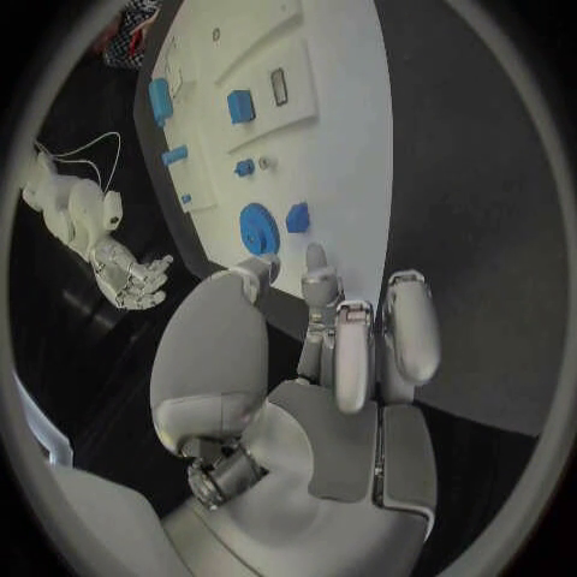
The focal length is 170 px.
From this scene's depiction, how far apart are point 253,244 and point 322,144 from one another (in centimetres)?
12.1

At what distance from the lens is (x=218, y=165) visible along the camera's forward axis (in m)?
0.18

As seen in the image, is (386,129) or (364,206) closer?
(386,129)

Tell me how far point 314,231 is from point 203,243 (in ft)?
1.01

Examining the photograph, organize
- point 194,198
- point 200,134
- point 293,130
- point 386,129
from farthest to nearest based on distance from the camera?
point 194,198 > point 200,134 > point 293,130 > point 386,129

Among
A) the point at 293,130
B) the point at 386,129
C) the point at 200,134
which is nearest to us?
the point at 386,129

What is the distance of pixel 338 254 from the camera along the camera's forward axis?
154 millimetres

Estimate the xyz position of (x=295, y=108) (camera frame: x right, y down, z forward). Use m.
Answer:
(0.003, -0.107, 0.092)

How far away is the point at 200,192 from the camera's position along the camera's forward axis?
22.5 cm

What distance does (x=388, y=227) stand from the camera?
0.11 metres

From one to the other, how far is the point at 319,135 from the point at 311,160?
0.02m

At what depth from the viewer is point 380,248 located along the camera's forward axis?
0.12 meters

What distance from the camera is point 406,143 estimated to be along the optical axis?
0.240 feet

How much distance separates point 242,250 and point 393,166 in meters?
0.23

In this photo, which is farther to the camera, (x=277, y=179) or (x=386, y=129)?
(x=277, y=179)

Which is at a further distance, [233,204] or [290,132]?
[233,204]

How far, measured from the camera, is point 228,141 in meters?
0.14

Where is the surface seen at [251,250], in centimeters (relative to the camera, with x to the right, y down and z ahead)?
(-4.9, -3.8, 19.9)

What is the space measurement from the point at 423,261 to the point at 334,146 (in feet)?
0.34

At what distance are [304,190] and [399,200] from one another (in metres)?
0.08

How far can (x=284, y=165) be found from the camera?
13.3 cm

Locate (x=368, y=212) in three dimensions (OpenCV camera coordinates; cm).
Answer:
(6.1, -4.8, 11.5)

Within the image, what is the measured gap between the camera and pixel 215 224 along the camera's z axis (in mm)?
267
